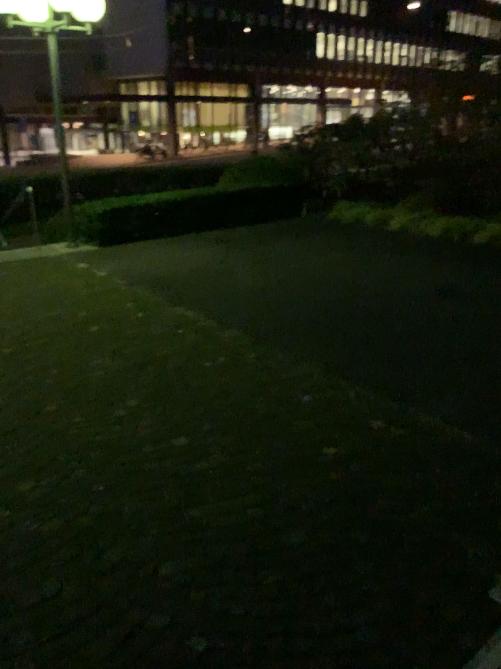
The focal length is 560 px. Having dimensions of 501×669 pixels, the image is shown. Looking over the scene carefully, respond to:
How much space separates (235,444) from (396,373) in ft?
5.48

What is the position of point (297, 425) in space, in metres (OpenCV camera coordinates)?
(0.32, 0.66, 3.74)

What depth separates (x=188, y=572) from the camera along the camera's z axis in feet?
8.28

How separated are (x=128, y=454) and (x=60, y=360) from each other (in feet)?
5.48

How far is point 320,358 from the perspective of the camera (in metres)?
4.84

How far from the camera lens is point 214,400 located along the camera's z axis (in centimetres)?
409

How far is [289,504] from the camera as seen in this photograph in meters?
2.97

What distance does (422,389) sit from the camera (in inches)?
168

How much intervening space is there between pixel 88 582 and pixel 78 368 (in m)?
2.35

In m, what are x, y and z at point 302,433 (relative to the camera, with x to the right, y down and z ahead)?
(0.35, 0.69, 3.64)

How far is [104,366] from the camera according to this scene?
4.62 meters

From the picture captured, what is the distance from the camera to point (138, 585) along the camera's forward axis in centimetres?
246

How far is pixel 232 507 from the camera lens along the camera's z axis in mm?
2945

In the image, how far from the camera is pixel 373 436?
3.63 meters

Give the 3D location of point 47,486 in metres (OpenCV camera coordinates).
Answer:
(-1.13, 0.88, 3.12)

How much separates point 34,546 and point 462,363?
352 cm
